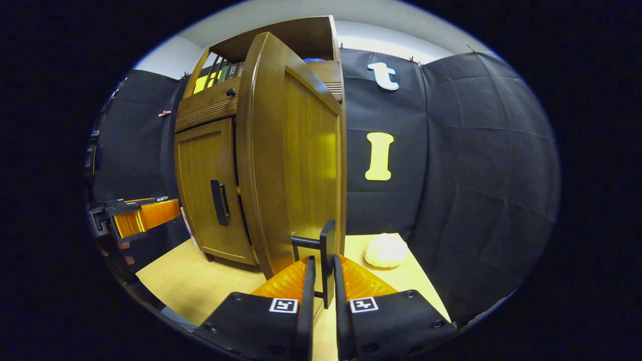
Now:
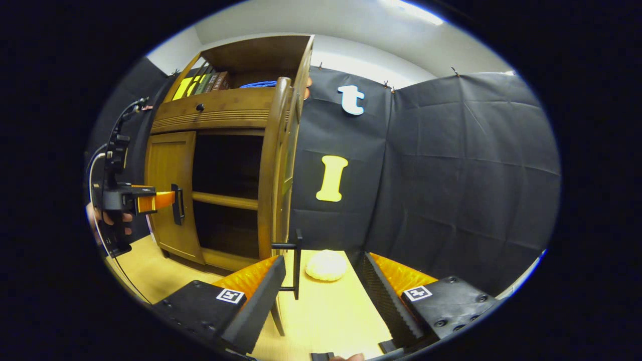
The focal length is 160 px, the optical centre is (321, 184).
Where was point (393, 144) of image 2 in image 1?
[435, 117]
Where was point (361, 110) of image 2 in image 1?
[396, 85]
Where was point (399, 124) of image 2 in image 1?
[437, 96]
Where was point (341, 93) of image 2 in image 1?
[372, 70]
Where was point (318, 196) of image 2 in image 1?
[367, 176]
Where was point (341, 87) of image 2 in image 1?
[370, 64]
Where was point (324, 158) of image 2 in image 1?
[369, 136]
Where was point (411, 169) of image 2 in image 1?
[457, 142]
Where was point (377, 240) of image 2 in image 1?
[429, 219]
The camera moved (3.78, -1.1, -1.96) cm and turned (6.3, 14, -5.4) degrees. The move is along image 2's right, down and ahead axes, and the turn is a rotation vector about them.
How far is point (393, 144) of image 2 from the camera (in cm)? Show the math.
Match in image 1: (435, 117)
Lens distortion: too large to triangulate
Estimated depth: about 59.6 cm
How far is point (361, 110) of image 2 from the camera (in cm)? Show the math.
Match in image 1: (396, 85)
Lens distortion: too large to triangulate
Estimated depth: about 57.8 cm
